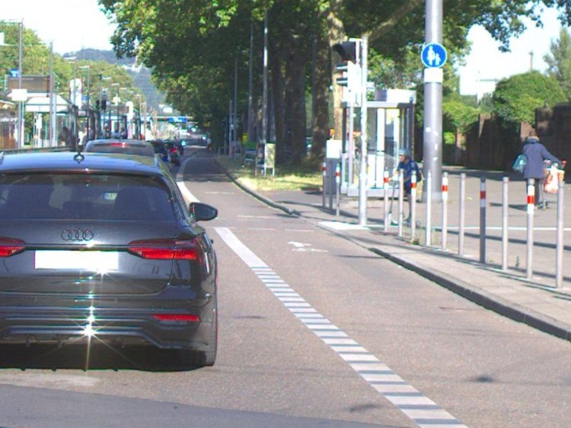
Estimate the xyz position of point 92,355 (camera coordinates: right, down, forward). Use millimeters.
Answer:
(-1227, 896, 15042)

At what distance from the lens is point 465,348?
1828cm

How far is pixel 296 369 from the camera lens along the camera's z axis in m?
16.0

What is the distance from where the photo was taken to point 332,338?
1895 centimetres

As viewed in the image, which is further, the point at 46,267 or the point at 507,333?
the point at 507,333

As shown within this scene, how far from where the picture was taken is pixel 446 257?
31.8 metres

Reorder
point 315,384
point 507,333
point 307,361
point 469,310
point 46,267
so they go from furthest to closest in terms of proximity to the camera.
point 469,310
point 507,333
point 307,361
point 315,384
point 46,267

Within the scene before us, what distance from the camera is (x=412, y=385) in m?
15.1

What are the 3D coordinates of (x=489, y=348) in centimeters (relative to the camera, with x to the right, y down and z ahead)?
(158, 103, 1842)

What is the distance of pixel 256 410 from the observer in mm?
13335

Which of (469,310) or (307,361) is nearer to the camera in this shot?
(307,361)

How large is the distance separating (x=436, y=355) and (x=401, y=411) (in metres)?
4.20

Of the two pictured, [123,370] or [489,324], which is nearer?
[123,370]

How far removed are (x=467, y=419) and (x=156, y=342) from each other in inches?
90.8

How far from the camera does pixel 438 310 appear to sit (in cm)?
2298

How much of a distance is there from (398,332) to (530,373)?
3.54 m

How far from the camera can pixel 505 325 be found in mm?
21046

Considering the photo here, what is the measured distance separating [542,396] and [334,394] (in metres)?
1.28

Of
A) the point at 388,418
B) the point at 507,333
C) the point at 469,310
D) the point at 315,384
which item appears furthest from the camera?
the point at 469,310

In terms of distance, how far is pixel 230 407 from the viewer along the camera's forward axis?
44.4ft

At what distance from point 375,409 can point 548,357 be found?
453 centimetres

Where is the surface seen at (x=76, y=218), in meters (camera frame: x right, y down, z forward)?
(-1.28, 0.03, 14.49)

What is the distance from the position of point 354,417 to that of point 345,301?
10519mm
